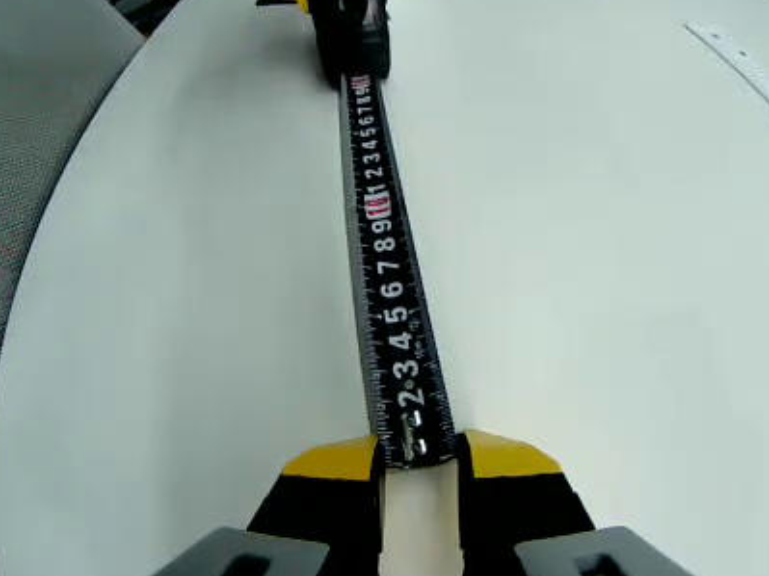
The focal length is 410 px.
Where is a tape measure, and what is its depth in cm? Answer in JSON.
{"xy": [407, 399], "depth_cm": 12.2}
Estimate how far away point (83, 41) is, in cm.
29.8
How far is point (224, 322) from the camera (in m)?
0.157
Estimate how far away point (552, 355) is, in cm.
13.9
